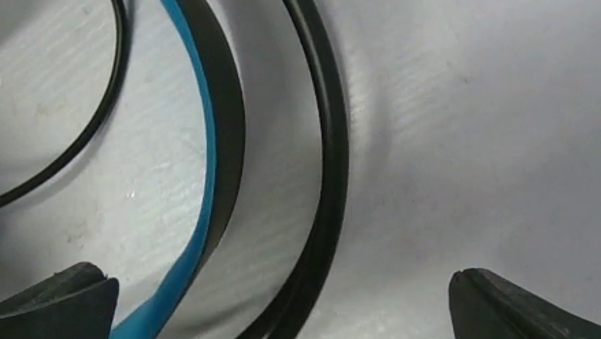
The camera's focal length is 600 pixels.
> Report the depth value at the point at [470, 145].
About 6.6 inches from the camera.
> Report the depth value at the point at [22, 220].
About 8.3 inches from the camera.
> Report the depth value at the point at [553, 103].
About 6.4 inches from the camera.
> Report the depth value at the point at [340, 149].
About 6.9 inches from the camera.
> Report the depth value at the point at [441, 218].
About 6.8 inches from the camera.
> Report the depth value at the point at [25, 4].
About 7.9 inches from the camera.
